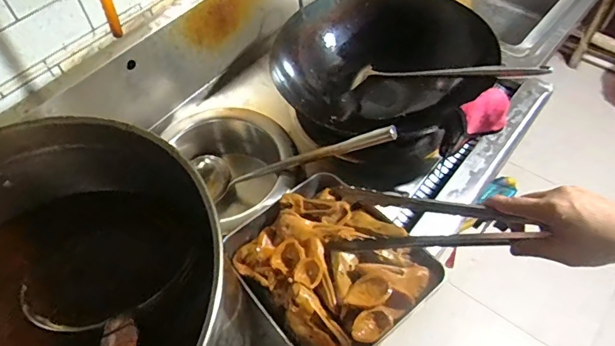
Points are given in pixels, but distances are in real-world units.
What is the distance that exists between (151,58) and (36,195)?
344mm

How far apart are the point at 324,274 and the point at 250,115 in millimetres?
401

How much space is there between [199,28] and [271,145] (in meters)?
0.273

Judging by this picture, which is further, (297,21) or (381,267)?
(297,21)

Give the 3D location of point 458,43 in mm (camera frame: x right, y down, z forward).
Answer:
(277, -236, 831)

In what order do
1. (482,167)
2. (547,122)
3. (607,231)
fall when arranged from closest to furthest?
(607,231)
(482,167)
(547,122)

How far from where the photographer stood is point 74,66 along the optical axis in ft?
2.502

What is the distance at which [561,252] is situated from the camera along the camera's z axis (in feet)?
1.449

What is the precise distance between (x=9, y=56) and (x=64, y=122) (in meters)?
0.216

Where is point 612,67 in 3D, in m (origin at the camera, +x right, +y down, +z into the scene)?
(1.254, -0.434, 1.868)

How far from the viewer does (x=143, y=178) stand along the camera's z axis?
68.5cm

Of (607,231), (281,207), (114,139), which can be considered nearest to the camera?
(607,231)

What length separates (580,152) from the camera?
1.725 meters

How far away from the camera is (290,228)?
729mm

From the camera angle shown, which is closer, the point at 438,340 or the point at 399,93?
the point at 399,93

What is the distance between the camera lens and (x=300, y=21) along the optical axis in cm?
98.6

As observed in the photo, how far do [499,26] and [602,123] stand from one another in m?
0.731

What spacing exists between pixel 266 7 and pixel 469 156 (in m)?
0.542

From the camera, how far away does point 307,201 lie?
755 millimetres

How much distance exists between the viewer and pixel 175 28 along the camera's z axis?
87.0 cm

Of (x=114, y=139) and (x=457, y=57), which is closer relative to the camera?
(x=114, y=139)

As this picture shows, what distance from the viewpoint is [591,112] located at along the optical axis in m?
1.821

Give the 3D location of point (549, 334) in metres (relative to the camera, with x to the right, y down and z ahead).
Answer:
(0.712, 0.477, 1.340)
